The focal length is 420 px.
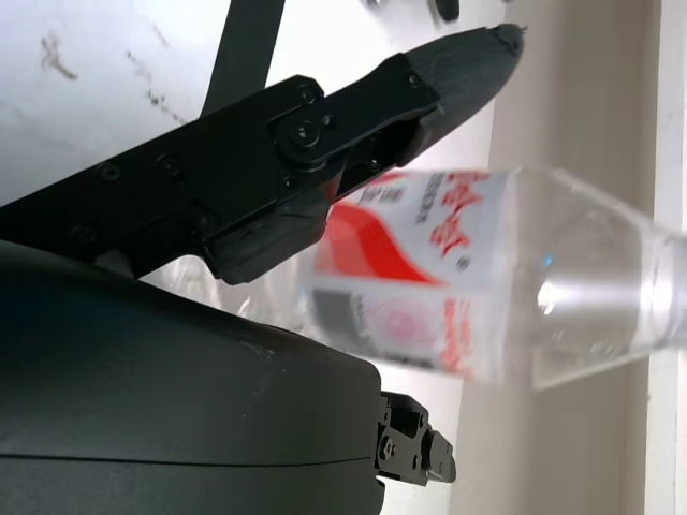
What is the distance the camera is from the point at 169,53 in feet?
0.507

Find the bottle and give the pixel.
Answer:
(462, 279)

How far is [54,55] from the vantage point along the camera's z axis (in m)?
0.121

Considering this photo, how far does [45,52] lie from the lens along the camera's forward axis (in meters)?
0.119
